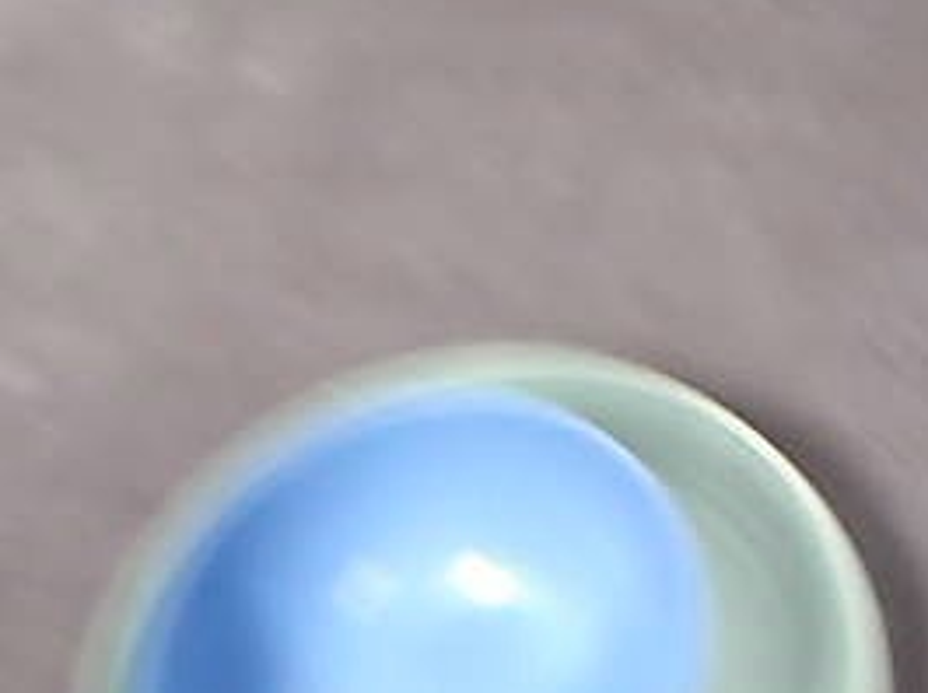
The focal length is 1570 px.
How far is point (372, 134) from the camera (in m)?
0.513
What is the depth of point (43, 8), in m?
0.616
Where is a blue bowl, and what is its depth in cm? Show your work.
Pixel: (418, 666)
Edge pixels: (134, 656), (709, 656)
Size in the image = 709 - 134 = 575 px
True size ~ 14.0 cm
Distance from the camera = focal length * true size / size in the image = 1570 * 14.0 / 575 = 38.2 cm
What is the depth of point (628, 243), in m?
0.454
